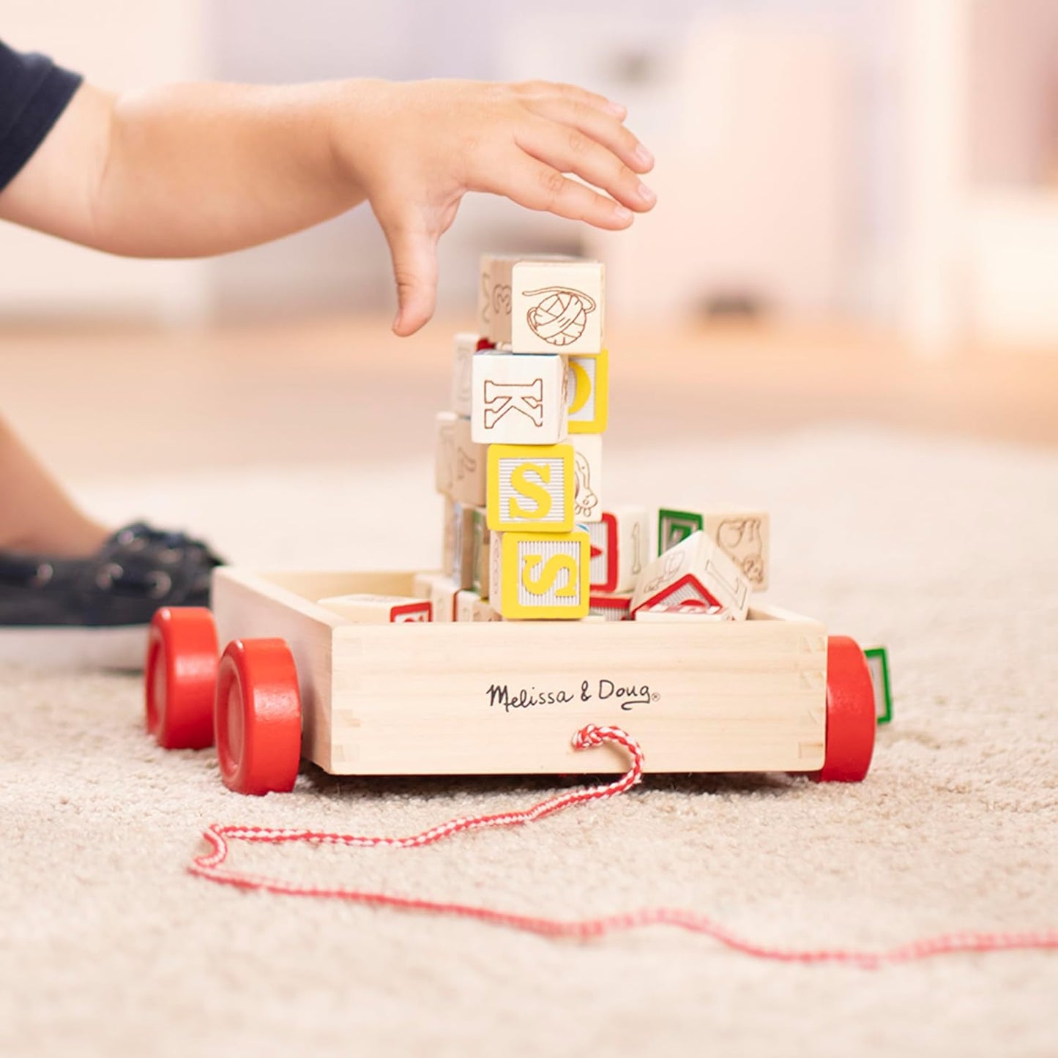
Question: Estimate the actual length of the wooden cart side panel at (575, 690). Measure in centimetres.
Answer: 21.1

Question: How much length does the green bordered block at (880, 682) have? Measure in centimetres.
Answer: 3.7

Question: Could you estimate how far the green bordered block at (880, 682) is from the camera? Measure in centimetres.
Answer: 125.7

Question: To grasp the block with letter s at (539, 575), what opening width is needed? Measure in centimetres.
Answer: 4.1

